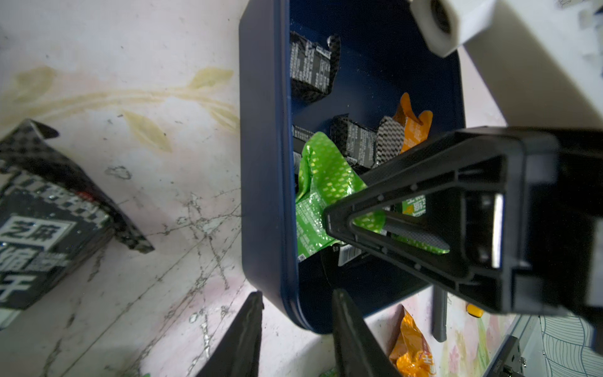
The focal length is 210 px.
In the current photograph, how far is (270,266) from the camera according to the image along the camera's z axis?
96mm

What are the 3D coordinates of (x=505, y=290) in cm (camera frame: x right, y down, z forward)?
(7.6, 3.7, 7.7)

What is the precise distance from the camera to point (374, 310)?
0.360ft

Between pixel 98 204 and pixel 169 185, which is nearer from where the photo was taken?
pixel 98 204

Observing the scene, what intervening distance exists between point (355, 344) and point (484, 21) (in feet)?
0.41

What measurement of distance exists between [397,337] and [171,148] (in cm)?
25.5

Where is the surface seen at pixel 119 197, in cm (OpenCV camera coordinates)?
(-8.6, 0.6, 10.2)

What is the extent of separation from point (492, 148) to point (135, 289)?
16.1cm

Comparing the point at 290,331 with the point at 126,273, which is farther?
the point at 290,331

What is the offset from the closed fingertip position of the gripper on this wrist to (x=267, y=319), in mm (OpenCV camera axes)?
(-20, 34, 44)

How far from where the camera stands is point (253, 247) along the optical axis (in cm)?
11.5

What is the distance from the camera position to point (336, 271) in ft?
0.53

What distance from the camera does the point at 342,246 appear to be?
149 millimetres

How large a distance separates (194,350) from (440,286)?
0.13m

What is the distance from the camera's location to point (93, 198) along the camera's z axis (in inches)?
3.26

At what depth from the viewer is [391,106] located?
226mm

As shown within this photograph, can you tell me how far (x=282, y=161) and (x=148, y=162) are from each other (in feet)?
0.24

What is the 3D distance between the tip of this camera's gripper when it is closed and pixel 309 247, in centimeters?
3.5

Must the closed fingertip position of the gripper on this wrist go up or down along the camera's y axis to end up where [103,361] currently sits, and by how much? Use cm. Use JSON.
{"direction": "down", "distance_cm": 2.5}

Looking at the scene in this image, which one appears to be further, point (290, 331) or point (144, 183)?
point (290, 331)

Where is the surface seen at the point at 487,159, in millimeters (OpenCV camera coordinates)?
(67, -8, 74)

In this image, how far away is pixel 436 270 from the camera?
0.300 feet

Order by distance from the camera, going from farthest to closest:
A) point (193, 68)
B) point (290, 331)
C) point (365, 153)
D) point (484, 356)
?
point (484, 356) > point (365, 153) > point (290, 331) > point (193, 68)

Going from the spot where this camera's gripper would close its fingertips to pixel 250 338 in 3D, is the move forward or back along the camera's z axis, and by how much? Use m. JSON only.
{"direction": "back", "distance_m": 0.022}

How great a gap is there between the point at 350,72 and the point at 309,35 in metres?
0.05

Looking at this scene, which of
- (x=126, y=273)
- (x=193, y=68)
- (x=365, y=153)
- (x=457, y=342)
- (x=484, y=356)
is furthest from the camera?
(x=484, y=356)

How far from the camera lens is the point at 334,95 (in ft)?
0.60
